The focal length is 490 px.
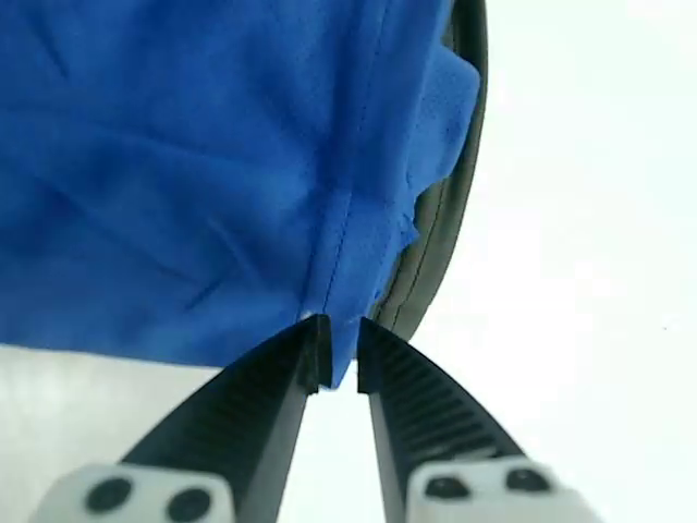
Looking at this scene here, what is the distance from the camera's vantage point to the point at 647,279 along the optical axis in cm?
23.5

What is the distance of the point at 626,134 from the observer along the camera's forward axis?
0.722ft

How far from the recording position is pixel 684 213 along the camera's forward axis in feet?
0.77

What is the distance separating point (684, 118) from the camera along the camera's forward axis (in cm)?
22.6

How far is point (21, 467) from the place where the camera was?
0.619 feet

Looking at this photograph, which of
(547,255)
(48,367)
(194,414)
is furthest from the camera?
(547,255)

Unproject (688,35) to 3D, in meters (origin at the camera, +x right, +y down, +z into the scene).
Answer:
(0.155, -0.099, 0.220)

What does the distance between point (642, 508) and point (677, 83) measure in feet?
0.70

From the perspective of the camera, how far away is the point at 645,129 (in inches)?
8.74

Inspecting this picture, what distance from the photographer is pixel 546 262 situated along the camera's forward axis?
22.1 cm

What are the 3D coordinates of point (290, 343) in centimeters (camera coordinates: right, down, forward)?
(-1.3, 2.1, 12.0)

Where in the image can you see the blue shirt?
(196,162)

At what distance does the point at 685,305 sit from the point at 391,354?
0.659 feet

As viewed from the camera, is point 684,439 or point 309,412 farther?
point 684,439

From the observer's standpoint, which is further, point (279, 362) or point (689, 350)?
point (689, 350)

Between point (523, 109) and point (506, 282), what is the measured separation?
74 mm

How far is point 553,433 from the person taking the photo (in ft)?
0.79

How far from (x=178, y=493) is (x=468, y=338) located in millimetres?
168
